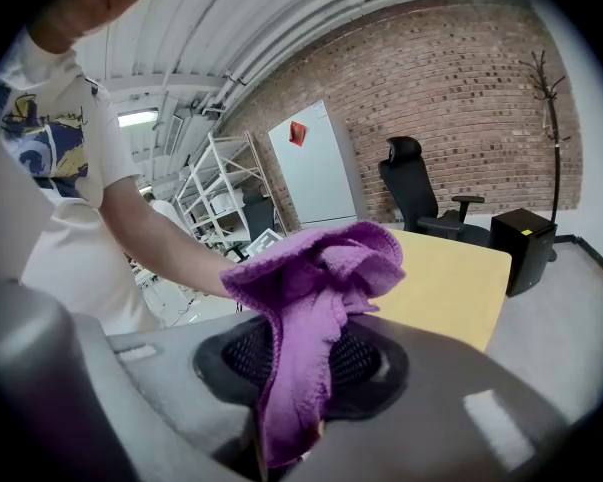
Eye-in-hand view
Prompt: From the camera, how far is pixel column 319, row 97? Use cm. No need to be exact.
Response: 114 centimetres

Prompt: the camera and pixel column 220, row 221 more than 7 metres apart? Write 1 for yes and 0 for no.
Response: 0

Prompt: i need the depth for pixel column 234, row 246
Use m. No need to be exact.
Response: 1.57 metres

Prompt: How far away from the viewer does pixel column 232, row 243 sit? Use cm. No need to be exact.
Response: 247 centimetres

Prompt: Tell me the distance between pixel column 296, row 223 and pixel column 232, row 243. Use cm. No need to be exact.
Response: 120 centimetres

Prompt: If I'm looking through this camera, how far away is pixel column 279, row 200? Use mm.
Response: 2101 millimetres

